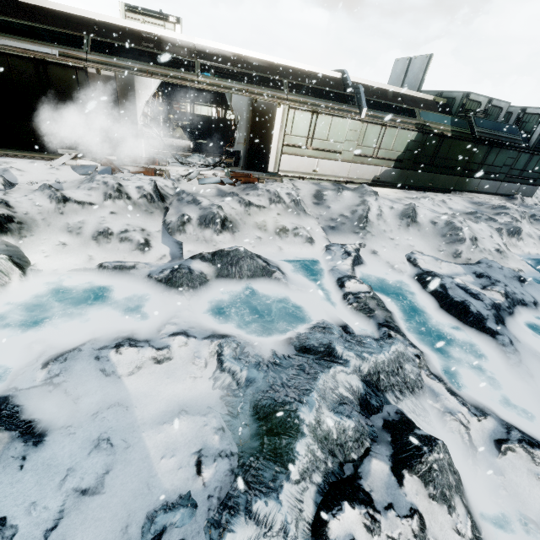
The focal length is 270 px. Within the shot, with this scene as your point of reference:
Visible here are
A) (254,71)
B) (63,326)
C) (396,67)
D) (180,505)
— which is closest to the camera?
(180,505)

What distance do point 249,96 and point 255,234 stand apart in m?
6.30

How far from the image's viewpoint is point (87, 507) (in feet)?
8.84

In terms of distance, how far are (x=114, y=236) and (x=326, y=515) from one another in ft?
22.0

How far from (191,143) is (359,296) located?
14.8 m

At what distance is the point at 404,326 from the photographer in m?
6.28

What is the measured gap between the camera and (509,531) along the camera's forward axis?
3289 mm

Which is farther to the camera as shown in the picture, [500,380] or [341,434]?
[500,380]

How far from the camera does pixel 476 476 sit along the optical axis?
3.73 m

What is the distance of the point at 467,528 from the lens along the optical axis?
290 centimetres

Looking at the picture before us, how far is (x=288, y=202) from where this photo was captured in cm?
967

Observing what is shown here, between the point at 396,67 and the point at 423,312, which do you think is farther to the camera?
the point at 396,67

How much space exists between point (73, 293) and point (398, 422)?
6.42 meters

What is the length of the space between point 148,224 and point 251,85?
7.55m

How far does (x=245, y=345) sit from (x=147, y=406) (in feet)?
5.80

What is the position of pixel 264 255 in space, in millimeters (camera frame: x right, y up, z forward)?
(-161, 433, 7918)

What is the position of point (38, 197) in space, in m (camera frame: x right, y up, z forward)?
(-5.68, 1.79, 6.62)

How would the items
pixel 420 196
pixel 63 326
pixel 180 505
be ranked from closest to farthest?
pixel 180 505 → pixel 63 326 → pixel 420 196

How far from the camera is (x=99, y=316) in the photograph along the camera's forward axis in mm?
5180

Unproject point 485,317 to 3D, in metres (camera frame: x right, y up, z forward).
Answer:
(5.13, -1.14, 6.43)

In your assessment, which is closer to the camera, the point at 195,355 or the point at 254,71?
the point at 195,355

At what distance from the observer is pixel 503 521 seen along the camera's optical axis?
3357 millimetres

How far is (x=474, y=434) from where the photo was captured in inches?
159
